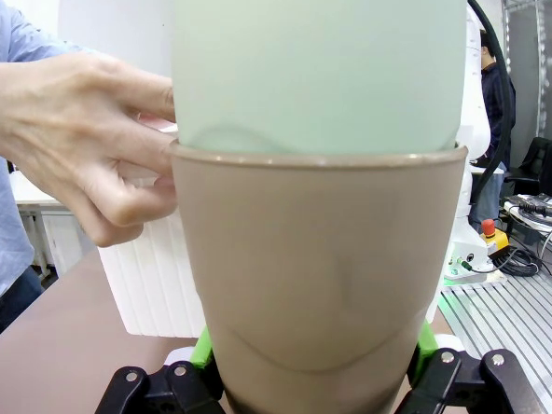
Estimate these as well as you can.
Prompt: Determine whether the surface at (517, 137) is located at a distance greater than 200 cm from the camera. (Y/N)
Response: Y

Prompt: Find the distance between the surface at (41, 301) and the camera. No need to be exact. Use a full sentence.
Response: The distance between the lens and the surface at (41, 301) is 42 cm.

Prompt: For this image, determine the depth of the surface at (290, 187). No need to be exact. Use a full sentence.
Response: The z-distance from the camera to the surface at (290, 187) is 6 cm.

